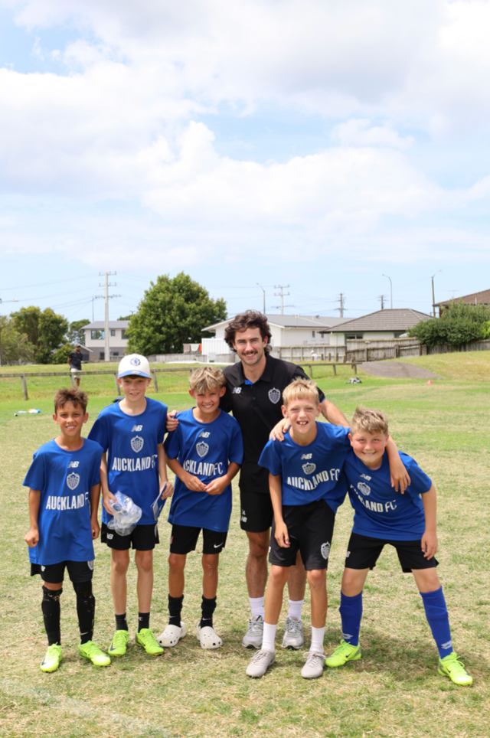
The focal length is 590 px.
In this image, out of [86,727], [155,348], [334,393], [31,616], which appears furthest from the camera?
[155,348]

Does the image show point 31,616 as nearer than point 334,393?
Yes

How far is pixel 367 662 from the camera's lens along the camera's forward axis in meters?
3.62

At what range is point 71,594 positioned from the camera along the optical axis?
491 centimetres

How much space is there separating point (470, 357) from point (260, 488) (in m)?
39.9

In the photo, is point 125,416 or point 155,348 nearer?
point 125,416

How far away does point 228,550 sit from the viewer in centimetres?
593

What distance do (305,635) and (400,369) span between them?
111 ft

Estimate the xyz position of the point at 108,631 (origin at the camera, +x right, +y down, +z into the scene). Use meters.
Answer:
(-0.95, 1.82, 4.11)

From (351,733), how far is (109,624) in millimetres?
2023

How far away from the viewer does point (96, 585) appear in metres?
4.98

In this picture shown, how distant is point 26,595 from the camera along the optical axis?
472 centimetres

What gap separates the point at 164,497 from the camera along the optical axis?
152 inches

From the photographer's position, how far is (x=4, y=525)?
671cm

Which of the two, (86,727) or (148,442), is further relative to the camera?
(148,442)

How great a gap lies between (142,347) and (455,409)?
54262 millimetres

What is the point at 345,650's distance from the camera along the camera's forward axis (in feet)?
11.9

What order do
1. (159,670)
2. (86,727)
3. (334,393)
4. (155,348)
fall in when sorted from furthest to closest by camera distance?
(155,348) → (334,393) → (159,670) → (86,727)

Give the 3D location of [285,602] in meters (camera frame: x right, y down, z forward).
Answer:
(0.32, 1.82, 4.62)

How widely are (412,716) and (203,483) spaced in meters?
1.78

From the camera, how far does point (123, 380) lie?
3.86m

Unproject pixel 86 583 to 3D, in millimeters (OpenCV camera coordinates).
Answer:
(-983, 1329, 3664)

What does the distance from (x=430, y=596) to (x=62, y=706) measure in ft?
7.01
